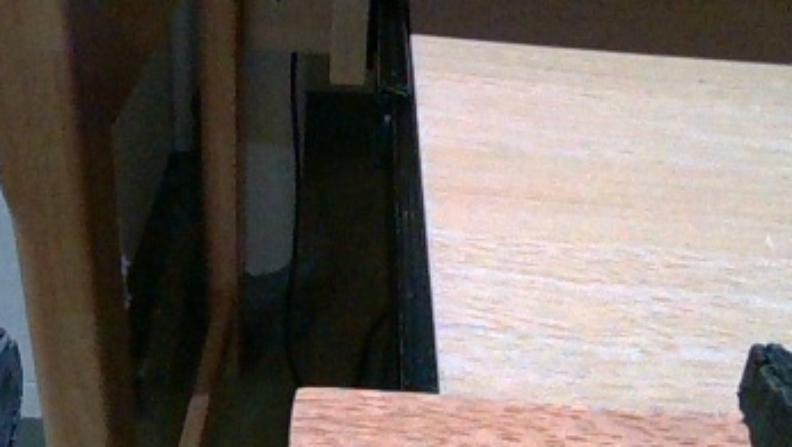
What depth would a depth sensor at the camera report for the desk leg at column 60, row 212 in meters? Return JSON. Answer: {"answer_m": 0.382}
Should the TCP slide left or right to align with the desk leg at column 60, row 212? Return JSON. Answer: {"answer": "left"}
